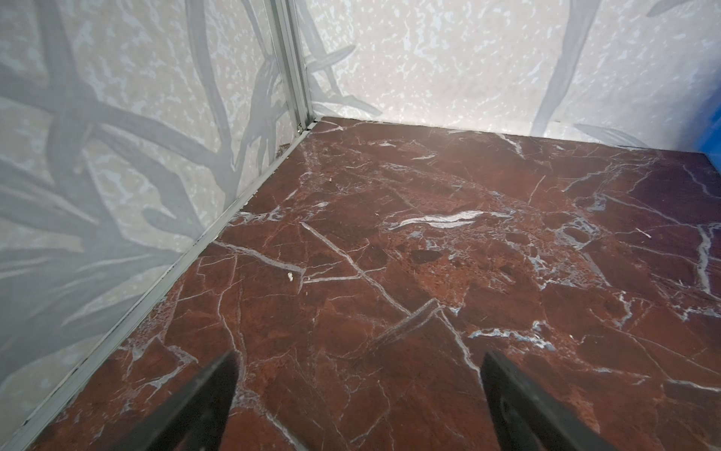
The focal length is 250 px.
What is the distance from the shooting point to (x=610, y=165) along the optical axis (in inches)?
11.74

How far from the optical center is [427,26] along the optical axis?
34.4 cm

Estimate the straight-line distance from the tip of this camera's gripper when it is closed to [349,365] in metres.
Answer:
0.087

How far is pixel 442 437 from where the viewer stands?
0.470 feet

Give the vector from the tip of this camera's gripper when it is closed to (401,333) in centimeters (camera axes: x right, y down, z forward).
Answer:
(3.2, 2.4, 9.0)

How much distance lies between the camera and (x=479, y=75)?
36.0 cm

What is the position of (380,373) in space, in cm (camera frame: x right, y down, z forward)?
(1.4, 9.3, 16.7)

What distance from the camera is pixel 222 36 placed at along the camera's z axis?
31.1 centimetres

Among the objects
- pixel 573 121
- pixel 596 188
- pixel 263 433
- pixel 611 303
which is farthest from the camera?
pixel 573 121

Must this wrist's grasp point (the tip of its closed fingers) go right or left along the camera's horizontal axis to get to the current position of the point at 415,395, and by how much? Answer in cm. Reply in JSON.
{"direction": "right", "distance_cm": 3.6}

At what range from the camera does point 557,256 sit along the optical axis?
8.64 inches

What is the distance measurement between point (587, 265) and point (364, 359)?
20.0cm

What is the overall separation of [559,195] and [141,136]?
1.420ft

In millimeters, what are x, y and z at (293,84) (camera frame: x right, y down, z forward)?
(-110, -219, 424)

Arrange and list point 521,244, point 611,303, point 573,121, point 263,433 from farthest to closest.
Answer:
point 573,121
point 521,244
point 611,303
point 263,433

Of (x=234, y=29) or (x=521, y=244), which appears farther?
(x=234, y=29)

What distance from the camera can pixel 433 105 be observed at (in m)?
0.405

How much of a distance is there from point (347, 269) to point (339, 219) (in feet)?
0.198

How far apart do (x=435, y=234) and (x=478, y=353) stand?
0.103m

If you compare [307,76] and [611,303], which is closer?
[611,303]

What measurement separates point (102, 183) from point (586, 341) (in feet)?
1.330

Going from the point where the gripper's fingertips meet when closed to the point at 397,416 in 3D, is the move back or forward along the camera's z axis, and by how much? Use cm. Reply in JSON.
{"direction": "forward", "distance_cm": 5.7}

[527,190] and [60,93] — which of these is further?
[527,190]

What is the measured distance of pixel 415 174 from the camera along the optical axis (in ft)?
1.015

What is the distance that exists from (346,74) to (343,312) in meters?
0.367

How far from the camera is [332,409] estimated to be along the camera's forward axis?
15.5 cm

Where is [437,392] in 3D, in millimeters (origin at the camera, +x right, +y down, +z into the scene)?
(49, 99, 158)
